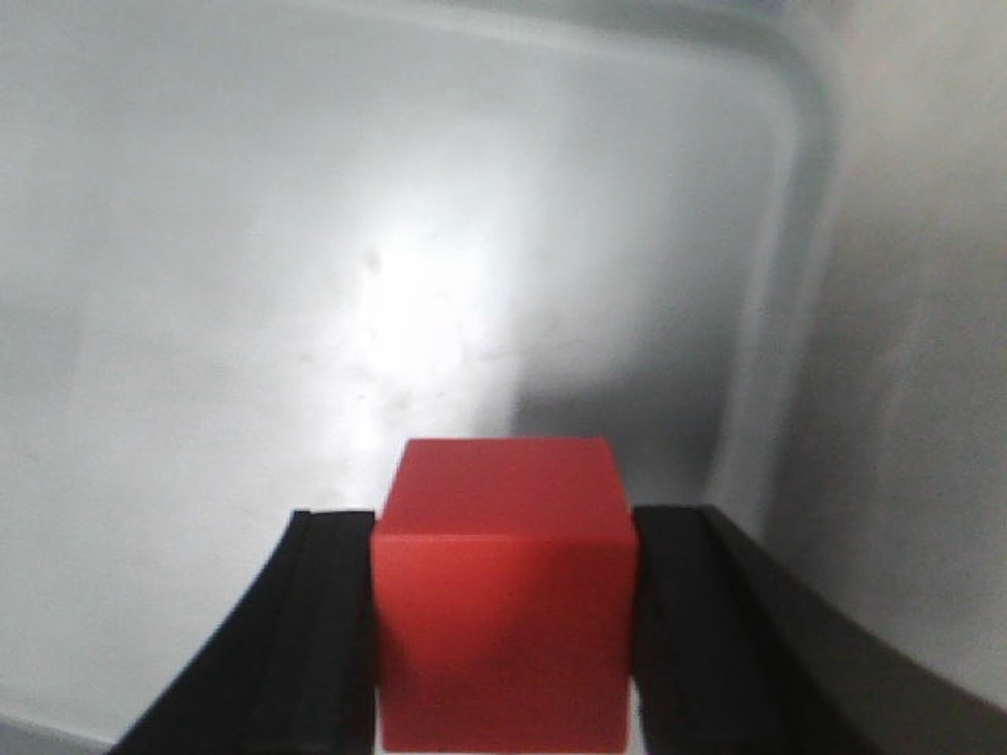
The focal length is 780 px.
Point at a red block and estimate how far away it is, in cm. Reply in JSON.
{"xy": [505, 538], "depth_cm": 10.0}
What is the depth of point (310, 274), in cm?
23.2
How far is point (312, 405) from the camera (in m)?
0.235
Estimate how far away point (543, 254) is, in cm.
22.5
